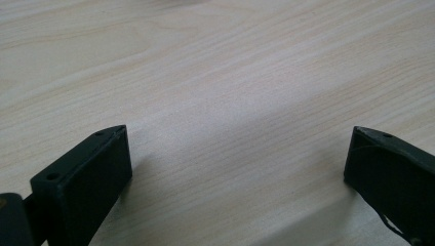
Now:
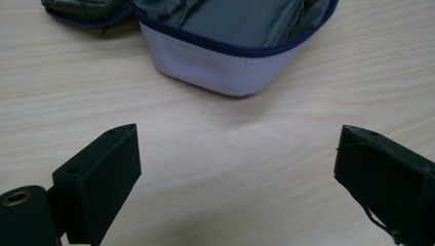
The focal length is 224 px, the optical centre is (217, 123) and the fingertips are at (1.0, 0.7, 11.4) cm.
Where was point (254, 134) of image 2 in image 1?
[191, 14]
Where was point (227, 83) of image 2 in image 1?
out of view
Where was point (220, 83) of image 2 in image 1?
out of view
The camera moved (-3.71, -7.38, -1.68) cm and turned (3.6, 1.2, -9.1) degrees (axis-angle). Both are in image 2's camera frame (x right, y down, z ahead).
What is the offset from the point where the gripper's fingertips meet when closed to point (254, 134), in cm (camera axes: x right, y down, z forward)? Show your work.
Same point in image 1: (191, 14)
Lens distortion: small
Corrected for the turn = (191, 14) rotated by (-3.6, -1.2, 9.1) degrees = (203, 28)
Disparity in y = 28 - 134 = -106 px
Pixels from centre = 28 - 123 = -95 px
Depth = (focal length * move down - pixels from centre * move ahead) / disparity = (224 * (-7.38) - (-95) * (-1.68)) / (-106) = (-1653.12 - 159.6) / (-106) = -1812.72 / (-106) = 17.1 cm
Right of the camera = (x - centre x) * depth / focal length = (254 - 217) * 17.1 / 224 = 2.8 cm
Down from the camera = (y - centre y) * depth / focal length = (134 - 123) * 17.1 / 224 = 0.8 cm
Offset = (right, down, depth) - fingertips = (2.8, 0.8, 17.1) - (1.0, 0.7, 11.4) = (1.8, 0.1, 5.7) cm
Would closing now pinch that exact spot? no
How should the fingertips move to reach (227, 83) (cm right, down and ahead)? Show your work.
Same point in image 1: out of view, so can't triangulate
Depth by eye: about 15.5 cm
Right of the camera = (x - centre x) * depth / focal length = (227 - 217) * 15.5 / 224 = 0.7 cm
Down from the camera = (y - centre y) * depth / focal length = (83 - 123) * 15.5 / 224 = -2.8 cm
Offset = (right, down, depth) - fingertips = (0.7, -2.8, 15.5) - (1.0, 0.7, 11.4) = (-0.3, -3.5, 4.1) cm
Would closing now pinch that exact spot? no
